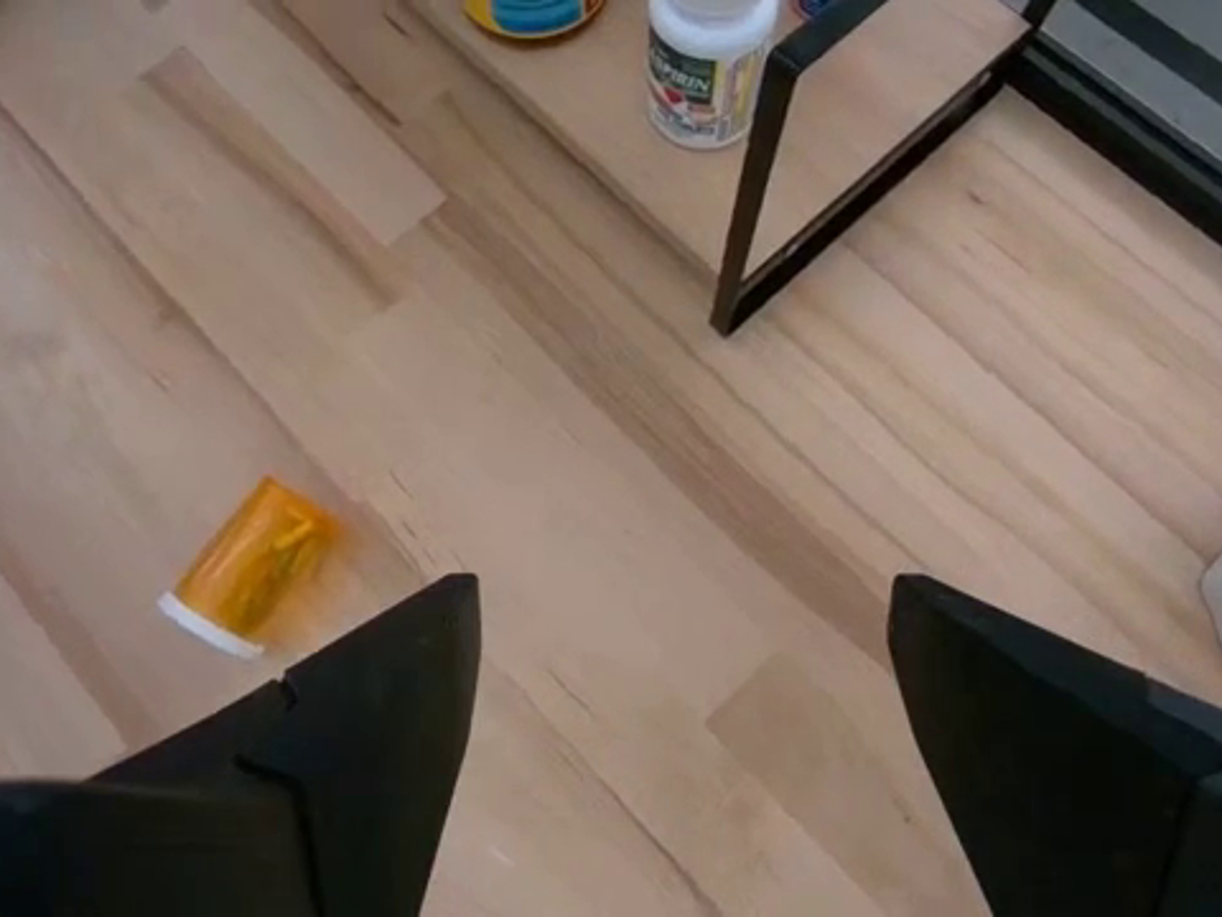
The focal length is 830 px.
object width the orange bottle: 0.037m.
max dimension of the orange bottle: 0.068m.
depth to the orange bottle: 0.338m.
